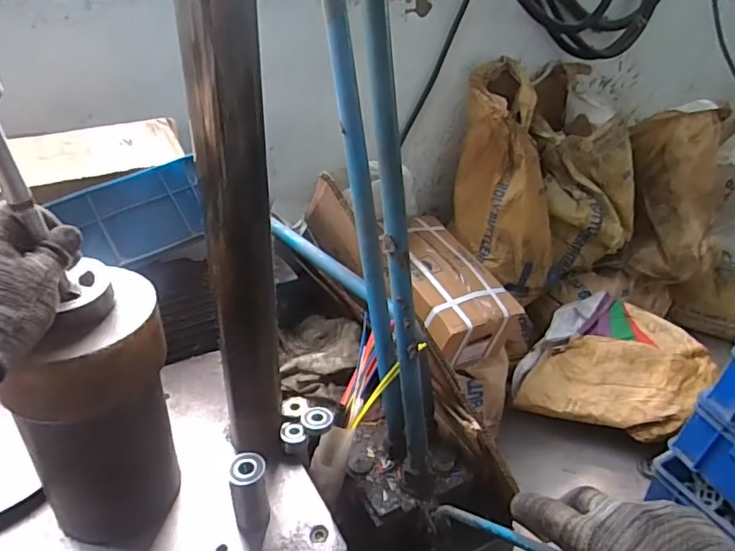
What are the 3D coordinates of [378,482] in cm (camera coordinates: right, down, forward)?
(1.5, 28.9, 76.8)

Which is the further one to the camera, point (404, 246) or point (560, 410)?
point (560, 410)

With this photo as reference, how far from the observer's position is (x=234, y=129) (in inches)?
18.84

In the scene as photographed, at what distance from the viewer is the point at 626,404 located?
1260 millimetres

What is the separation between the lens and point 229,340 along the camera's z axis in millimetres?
598

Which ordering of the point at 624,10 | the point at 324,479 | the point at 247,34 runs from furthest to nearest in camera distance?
the point at 624,10 > the point at 324,479 > the point at 247,34

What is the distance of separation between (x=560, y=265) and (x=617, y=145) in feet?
1.132

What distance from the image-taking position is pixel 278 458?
693 millimetres

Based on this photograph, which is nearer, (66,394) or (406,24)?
(66,394)

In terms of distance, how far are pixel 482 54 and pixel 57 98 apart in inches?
36.58

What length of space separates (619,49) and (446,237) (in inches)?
32.56

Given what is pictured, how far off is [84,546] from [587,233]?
129.7 cm

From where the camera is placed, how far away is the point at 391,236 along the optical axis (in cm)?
59.8

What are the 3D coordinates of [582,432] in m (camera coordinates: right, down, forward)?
(0.518, 0.378, 1.310)

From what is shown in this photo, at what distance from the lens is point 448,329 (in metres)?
1.092

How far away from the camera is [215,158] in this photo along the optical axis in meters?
0.491

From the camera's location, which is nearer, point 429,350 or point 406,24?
point 429,350

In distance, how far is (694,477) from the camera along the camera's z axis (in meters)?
1.111

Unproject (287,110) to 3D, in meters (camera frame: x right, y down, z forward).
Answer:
(-0.171, -0.355, 1.191)

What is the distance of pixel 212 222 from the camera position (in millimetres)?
529

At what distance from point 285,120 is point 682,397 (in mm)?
1100

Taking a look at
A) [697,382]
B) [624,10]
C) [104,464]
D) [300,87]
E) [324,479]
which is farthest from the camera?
[624,10]

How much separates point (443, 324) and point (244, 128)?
706 mm
